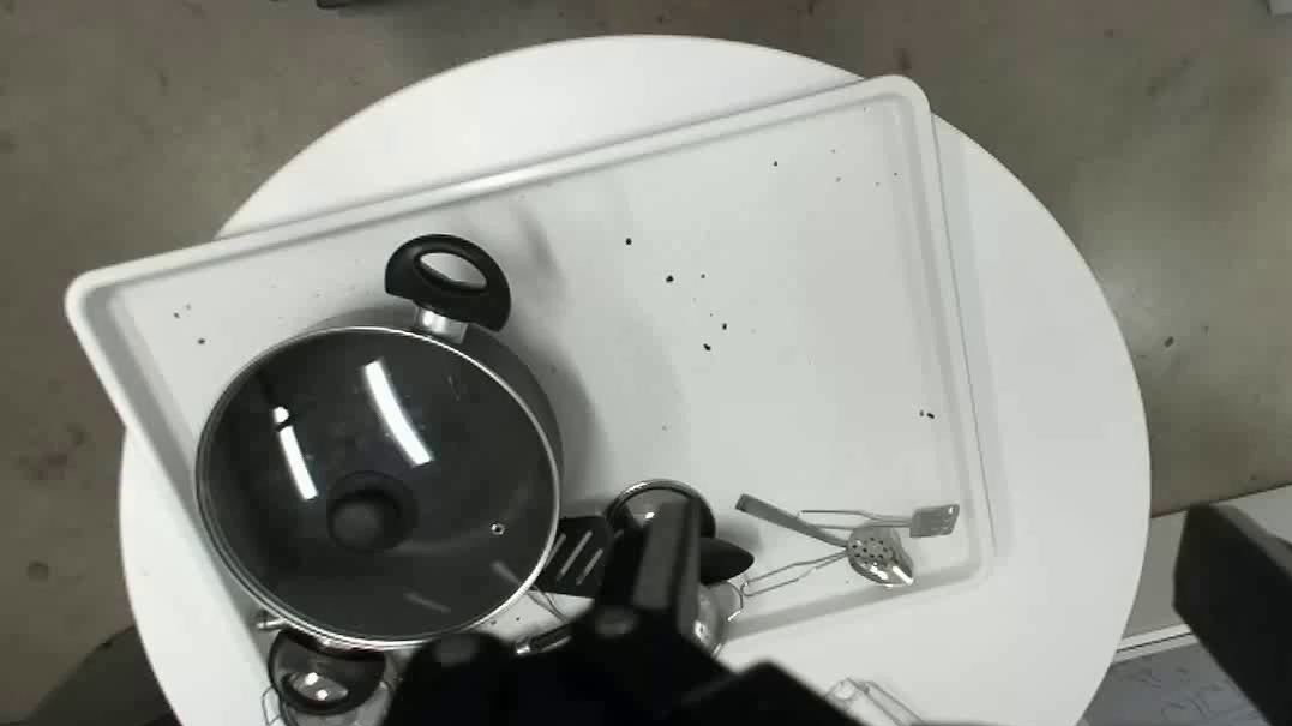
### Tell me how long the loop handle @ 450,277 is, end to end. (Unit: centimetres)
8.2 centimetres.

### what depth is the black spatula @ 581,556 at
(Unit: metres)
0.737 metres.

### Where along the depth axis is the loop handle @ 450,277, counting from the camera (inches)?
24.5 inches.

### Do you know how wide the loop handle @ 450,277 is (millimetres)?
54 millimetres.

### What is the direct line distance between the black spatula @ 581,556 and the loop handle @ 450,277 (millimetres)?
251 millimetres.

